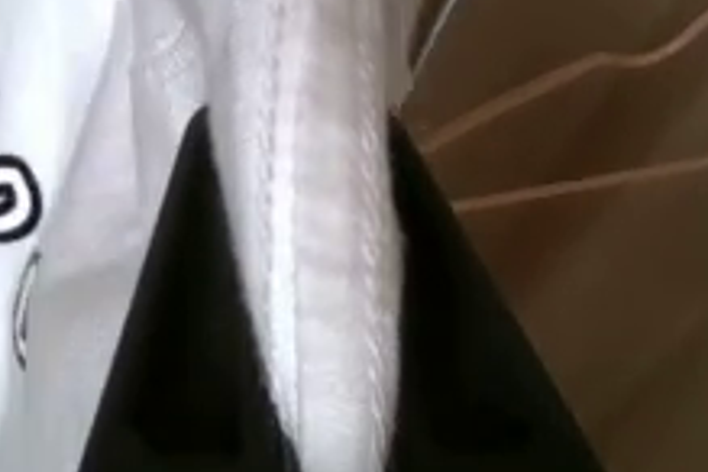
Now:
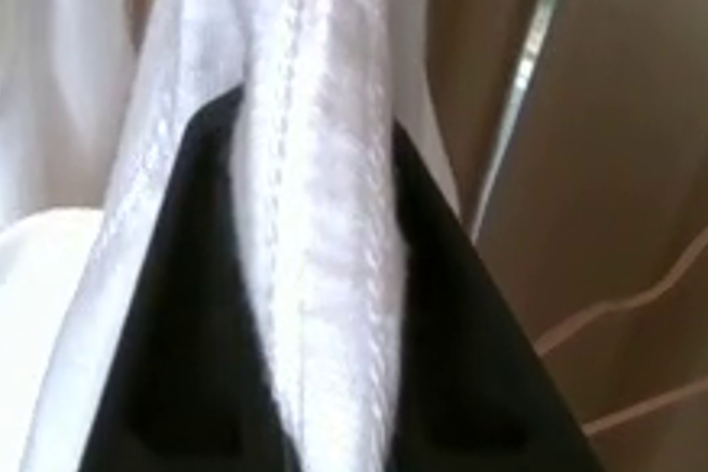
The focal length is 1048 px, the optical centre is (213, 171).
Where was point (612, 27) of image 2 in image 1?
out of view
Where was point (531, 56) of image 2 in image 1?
out of view
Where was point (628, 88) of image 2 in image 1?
out of view
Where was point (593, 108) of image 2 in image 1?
out of view
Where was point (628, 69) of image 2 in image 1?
out of view
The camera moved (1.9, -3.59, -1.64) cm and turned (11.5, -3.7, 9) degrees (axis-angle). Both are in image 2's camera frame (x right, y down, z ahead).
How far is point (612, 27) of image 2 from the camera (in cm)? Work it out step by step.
Match in image 1: out of view, so can't triangulate
Depth ≈ 68.9 cm
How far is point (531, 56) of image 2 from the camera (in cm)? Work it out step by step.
Match in image 1: out of view, so can't triangulate
Depth ≈ 74.1 cm
